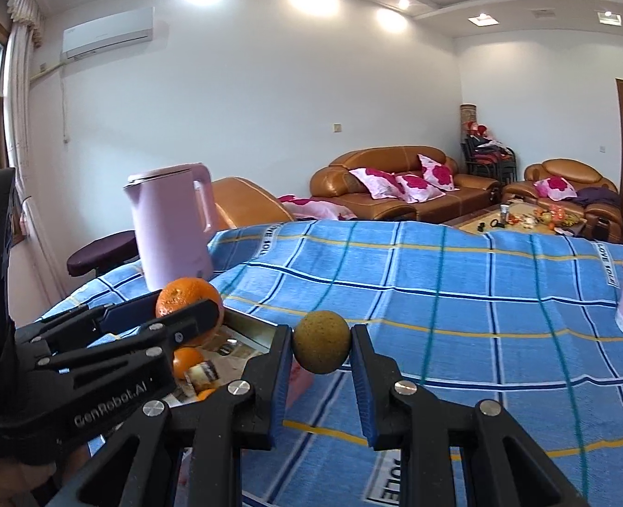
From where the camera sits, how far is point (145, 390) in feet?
0.274

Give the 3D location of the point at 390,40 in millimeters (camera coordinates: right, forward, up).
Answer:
(947, 2666, 2612)

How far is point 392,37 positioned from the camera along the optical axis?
2666mm

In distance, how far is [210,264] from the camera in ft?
1.676

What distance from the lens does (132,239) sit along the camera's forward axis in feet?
5.099

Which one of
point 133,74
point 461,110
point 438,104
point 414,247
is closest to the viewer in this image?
point 414,247

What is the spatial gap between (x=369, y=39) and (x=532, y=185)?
251.2 centimetres

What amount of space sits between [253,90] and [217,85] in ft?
1.077

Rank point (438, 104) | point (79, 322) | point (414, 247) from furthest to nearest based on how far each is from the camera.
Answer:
1. point (438, 104)
2. point (414, 247)
3. point (79, 322)

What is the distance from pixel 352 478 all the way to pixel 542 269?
1.240ft

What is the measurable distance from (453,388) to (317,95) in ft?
9.154

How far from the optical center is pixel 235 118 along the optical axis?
2159 millimetres

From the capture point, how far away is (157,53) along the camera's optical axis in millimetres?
1642

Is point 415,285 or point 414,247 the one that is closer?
point 415,285

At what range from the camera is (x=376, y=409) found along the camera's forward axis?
0.230 feet

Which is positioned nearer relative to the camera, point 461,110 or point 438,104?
point 438,104

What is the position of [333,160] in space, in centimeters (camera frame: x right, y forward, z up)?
(21.4, 272.6, 92.3)

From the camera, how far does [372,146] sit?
114.65 inches

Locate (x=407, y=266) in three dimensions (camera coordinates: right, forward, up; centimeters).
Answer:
(14.0, 40.0, -1.9)

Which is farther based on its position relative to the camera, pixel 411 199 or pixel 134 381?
pixel 411 199

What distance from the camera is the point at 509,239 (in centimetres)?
36.4

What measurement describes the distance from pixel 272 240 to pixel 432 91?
384.4 centimetres

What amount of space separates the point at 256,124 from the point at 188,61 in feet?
2.811
